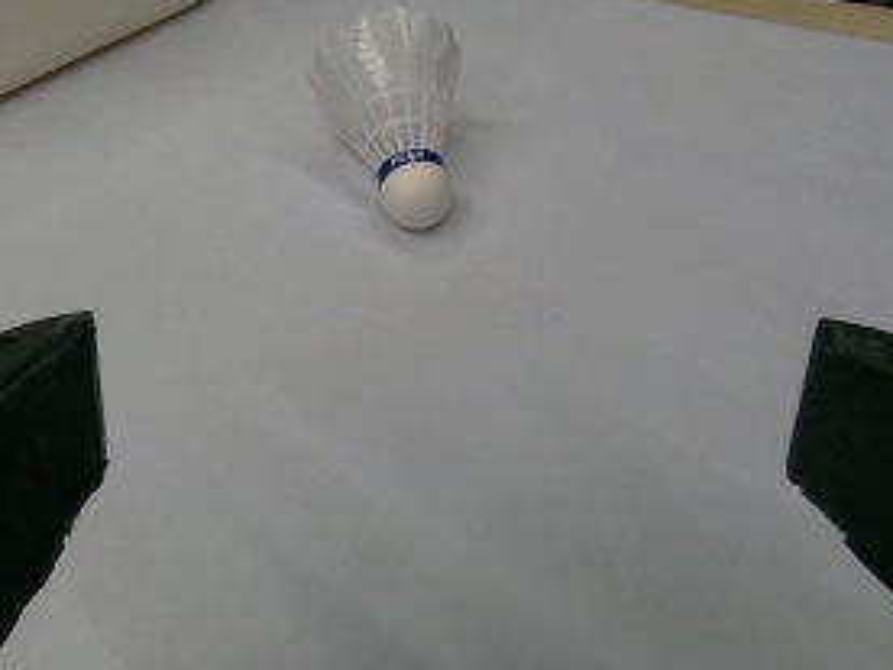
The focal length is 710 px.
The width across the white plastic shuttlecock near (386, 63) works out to 46 millimeters.
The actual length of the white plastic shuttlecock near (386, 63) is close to 72 millimeters.
